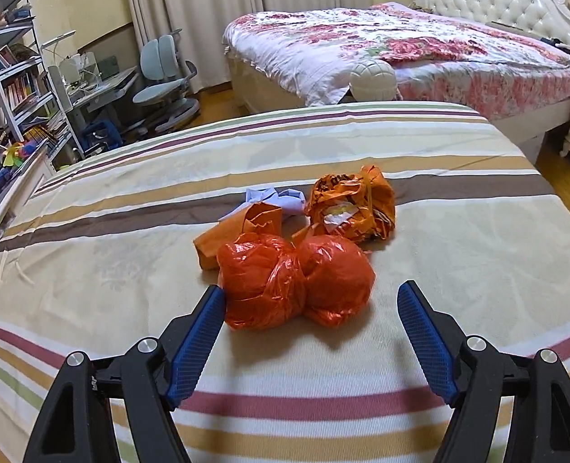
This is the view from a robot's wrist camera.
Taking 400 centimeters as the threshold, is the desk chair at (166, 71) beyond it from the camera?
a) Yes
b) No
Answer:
b)
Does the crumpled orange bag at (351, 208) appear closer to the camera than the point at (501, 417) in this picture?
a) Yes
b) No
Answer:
b)
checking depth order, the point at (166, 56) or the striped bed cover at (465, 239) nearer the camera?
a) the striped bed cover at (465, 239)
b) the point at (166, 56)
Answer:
a)
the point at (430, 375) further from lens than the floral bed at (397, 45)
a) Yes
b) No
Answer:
b)
